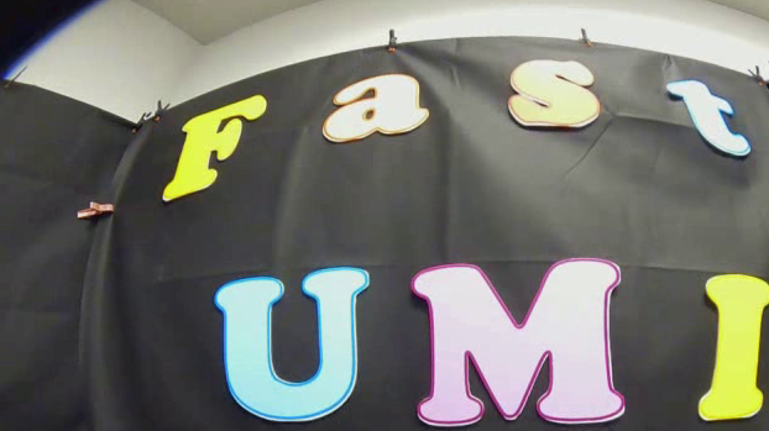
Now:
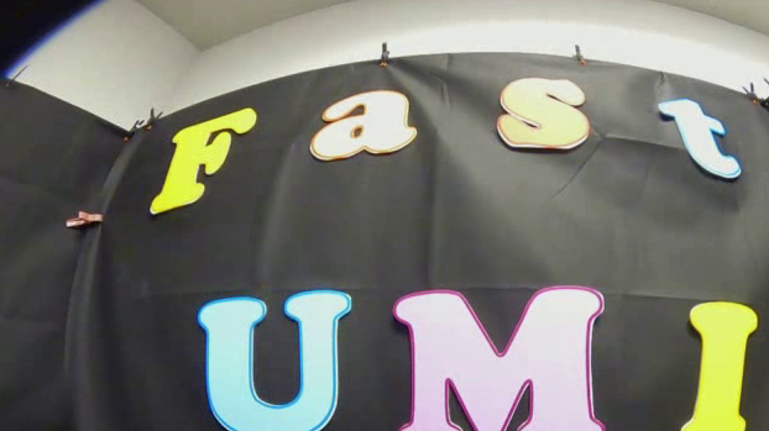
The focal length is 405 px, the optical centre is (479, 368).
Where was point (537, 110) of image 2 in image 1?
[547, 90]
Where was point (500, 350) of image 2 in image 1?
[518, 322]
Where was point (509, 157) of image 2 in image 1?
[522, 135]
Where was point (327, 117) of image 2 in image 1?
[338, 101]
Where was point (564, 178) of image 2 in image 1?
[576, 155]
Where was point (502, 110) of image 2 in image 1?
[512, 91]
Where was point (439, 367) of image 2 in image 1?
[458, 340]
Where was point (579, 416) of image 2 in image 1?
[598, 388]
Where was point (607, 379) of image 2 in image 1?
[625, 350]
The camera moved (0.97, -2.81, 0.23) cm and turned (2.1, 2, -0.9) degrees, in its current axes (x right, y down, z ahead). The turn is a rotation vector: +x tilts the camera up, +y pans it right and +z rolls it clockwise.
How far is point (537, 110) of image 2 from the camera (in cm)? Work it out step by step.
Match in image 1: (547, 90)
Lens distortion: too large to triangulate
Depth by eye ≈ 71.8 cm
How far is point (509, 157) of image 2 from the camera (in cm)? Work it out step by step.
Match in image 1: (522, 135)
Lens distortion: too large to triangulate
Depth by eye ≈ 71.6 cm
